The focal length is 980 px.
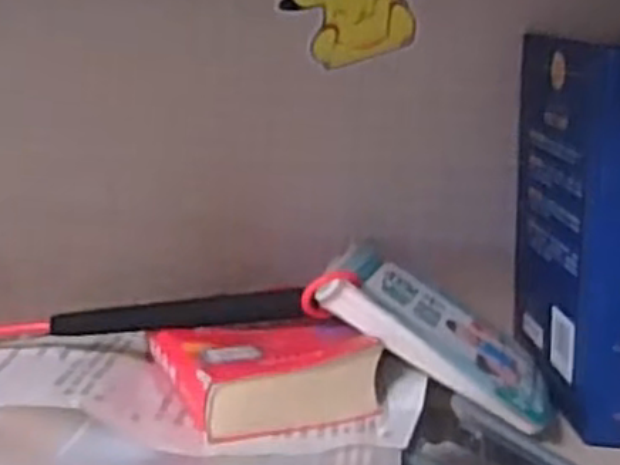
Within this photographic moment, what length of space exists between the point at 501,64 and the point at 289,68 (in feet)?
0.446

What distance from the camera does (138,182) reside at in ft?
2.131

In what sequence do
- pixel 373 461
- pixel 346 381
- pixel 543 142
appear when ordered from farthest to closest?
pixel 543 142
pixel 346 381
pixel 373 461

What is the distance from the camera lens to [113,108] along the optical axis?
640 millimetres

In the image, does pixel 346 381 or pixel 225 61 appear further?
pixel 225 61

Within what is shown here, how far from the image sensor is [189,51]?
2.067ft

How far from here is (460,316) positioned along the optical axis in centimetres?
58.1

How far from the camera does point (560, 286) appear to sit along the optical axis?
568mm

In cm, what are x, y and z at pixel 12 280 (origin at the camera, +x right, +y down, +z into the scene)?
(-19.9, 3.2, 66.1)

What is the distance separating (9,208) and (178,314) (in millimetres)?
157

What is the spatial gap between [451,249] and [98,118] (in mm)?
246

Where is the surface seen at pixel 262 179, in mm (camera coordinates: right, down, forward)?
(-31, -35, 647)

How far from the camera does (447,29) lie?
623mm

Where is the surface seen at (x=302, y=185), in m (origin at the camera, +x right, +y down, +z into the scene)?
(-0.005, -0.031, 0.648)

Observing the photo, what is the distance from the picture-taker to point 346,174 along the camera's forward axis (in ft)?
2.122

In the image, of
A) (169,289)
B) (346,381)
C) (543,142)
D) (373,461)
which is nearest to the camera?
(373,461)

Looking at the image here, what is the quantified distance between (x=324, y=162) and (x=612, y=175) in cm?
20.5

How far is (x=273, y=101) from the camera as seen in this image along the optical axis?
0.636 metres

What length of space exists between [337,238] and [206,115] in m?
0.117

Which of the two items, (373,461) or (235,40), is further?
(235,40)

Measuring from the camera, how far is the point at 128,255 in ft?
2.155

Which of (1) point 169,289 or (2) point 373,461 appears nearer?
(2) point 373,461

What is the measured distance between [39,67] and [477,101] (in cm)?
28.2
